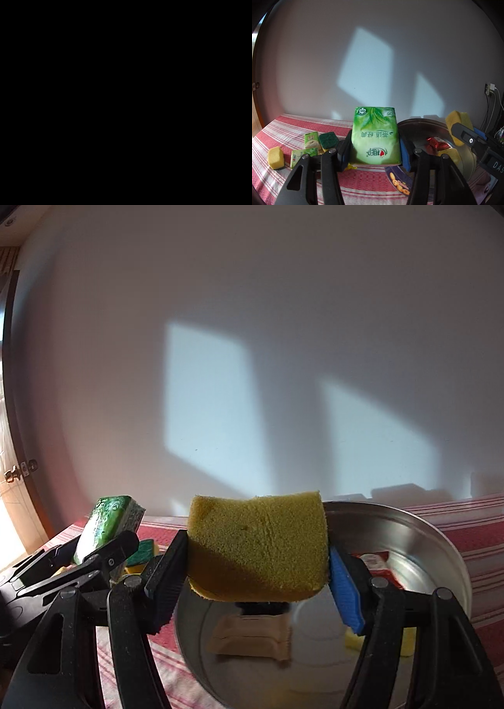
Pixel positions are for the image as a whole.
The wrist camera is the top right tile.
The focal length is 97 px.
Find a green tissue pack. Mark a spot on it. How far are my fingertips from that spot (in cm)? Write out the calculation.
Where the fingertips would meet: at (375, 133), depth ≈ 13.1 cm
Green tissue pack: at (376, 135), depth ≈ 9.6 cm
Forward = object depth - fingertip depth = 9.6 - 13.1 = -3.5 cm
Right of the fingertips ≈ 0.2 cm
Down from the fingertips ≈ -0.6 cm
Straight-line distance = √(forward² + right² + down²) = √((-3.5)² + 0.2² + (-0.6)²) = 3.6 cm
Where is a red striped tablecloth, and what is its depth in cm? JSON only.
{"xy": [299, 124], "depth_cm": 32.3}
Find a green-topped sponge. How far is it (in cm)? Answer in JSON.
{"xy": [328, 139], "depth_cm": 23.5}
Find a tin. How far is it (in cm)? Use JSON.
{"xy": [425, 126], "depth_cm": 31.7}
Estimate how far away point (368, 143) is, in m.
0.091
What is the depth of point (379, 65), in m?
0.336
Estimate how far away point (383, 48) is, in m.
0.311
